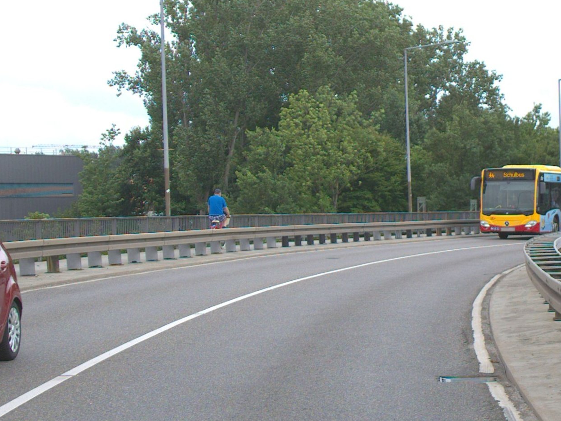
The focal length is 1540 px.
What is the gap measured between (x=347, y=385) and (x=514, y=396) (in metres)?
1.51

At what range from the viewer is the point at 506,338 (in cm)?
1647

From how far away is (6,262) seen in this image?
43.0 ft

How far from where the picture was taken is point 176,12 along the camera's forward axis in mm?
46015

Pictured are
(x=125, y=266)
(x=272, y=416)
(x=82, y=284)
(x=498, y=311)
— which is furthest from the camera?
(x=125, y=266)

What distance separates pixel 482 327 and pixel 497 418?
7.34 metres

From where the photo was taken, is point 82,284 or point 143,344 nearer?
point 143,344

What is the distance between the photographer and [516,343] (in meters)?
15.6

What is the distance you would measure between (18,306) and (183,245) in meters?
23.2

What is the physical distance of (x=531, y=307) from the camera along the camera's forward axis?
19934 millimetres

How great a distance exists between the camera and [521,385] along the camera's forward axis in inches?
486

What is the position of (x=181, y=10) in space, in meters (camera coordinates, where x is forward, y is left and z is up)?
(46.16, 2.97, 5.97)

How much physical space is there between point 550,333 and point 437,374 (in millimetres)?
3153

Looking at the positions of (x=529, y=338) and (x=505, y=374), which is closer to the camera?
(x=505, y=374)

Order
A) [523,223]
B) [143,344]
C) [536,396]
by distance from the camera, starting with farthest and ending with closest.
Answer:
[523,223] → [143,344] → [536,396]

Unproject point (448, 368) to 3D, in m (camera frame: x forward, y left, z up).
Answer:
(13.92, -1.52, -1.42)

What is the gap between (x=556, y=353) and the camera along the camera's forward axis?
14.3 meters

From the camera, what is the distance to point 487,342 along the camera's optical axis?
53.0 feet

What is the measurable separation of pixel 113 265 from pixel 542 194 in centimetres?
3569

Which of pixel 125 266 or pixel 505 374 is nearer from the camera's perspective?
pixel 505 374

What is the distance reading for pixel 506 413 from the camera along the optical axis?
10.8m

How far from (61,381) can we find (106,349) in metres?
2.65

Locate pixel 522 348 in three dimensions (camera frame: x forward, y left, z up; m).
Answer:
(15.04, -2.37, -1.34)
